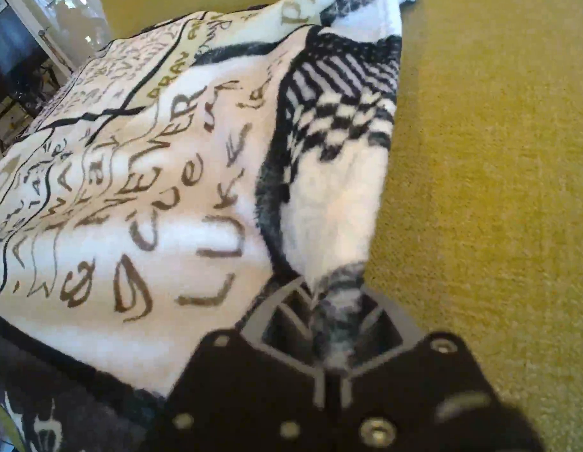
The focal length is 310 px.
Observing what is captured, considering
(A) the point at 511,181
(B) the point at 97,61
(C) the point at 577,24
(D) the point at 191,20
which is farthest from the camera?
(B) the point at 97,61

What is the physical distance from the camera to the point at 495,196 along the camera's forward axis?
0.136 metres

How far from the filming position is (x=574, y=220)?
4.45 inches

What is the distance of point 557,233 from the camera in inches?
4.51

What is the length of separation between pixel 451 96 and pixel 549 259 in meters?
0.122

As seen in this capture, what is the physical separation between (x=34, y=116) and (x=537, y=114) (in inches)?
188.80

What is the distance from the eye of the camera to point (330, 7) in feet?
0.833

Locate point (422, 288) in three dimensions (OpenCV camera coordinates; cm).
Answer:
(5.7, 2.8, 13.1)

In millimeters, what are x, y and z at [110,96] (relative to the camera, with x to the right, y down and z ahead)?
(-247, -169, 399)

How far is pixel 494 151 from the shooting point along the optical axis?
148 millimetres

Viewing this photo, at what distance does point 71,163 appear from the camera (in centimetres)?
30.5

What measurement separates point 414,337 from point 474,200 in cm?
9.5

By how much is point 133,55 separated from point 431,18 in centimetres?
45.3

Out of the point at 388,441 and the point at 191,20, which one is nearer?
the point at 388,441

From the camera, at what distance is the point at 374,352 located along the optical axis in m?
0.084

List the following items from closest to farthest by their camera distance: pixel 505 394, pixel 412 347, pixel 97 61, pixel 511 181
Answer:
pixel 412 347 → pixel 505 394 → pixel 511 181 → pixel 97 61

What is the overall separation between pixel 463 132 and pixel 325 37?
138mm

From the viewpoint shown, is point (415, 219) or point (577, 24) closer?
point (415, 219)

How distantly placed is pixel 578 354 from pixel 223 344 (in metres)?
0.123

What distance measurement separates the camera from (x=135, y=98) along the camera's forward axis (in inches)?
14.73

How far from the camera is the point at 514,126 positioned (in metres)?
0.150

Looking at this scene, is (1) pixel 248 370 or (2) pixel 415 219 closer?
(1) pixel 248 370

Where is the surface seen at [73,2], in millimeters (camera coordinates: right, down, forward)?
(-2264, -2181, 2632)
